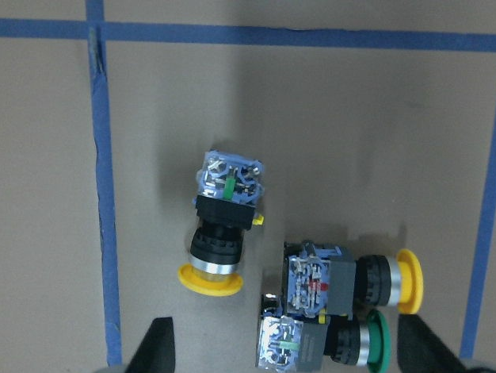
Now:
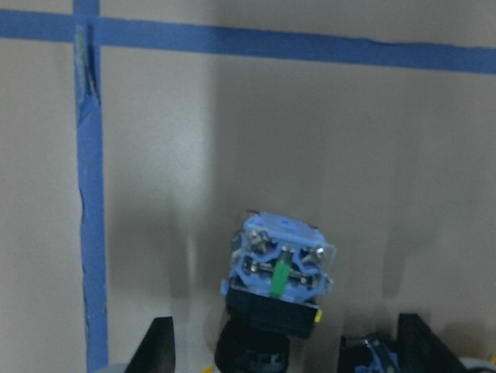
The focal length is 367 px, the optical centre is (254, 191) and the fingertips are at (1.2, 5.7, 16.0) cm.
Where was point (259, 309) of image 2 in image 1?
[216, 208]
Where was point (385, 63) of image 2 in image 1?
[298, 44]
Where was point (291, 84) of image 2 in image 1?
[236, 61]
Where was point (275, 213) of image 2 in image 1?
[230, 152]
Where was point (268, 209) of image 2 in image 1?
[226, 150]
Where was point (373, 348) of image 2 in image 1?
[304, 246]
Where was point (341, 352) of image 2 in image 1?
[284, 252]
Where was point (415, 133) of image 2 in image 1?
[324, 92]
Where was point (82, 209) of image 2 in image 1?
[97, 153]
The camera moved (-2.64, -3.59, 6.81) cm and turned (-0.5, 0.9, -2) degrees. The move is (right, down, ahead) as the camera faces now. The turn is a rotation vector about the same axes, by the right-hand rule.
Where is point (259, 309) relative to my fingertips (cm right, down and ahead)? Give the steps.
Same point in image 1: (216, 208)
Lens distortion: small
With the camera's turn undone = (216, 208) rotated by (0.5, -0.9, 2) degrees = (210, 203)
Parallax in y = 203 - 309 = -106 px
Pixels from centre = 203 - 191 = 12 px
Depth = (focal length * move down - pixels from centre * move ahead) / parallax = (367 * (-3.59) - 12 * 6.81) / (-106) = (-1317.53 - 81.72) / (-106) = -1399.25 / (-106) = 13.2 cm
Right of the camera = (x - centre x) * depth / focal length = (259 - 254) * 13.2 / 367 = 0.2 cm
Down from the camera = (y - centre y) * depth / focal length = (309 - 191) * 13.2 / 367 = 4.2 cm
From the fingertips = (right, down, depth) - fingertips = (0.2, 4.2, 13.2) - (1.2, 5.7, 16.0) = (-1.0, -1.5, -2.8) cm
Would closing now pinch that exact spot? no
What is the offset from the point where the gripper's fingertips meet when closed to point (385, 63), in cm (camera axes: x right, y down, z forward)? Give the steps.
Same point in image 1: (298, 44)
Lens distortion: small
With the camera's turn undone = (298, 44) rotated by (0.5, -0.9, 2) degrees = (297, 42)
Parallax in x = 297 - 385 = -88 px
Pixels from centre = 297 - 254 = 43 px
Depth = (focal length * move right - pixels from centre * move ahead) / parallax = (367 * (-2.64) - 43 * 6.81) / (-88) = (-968.88 - 292.83) / (-88) = -1261.71 / (-88) = 14.3 cm
Right of the camera = (x - centre x) * depth / focal length = (385 - 254) * 14.3 / 367 = 5.1 cm
Down from the camera = (y - centre y) * depth / focal length = (63 - 191) * 14.3 / 367 = -5.0 cm
From the fingertips = (right, down, depth) - fingertips = (5.1, -5.0, 14.3) - (1.2, 5.7, 16.0) = (3.9, -10.7, -1.7) cm
Would closing now pinch that exact spot? no
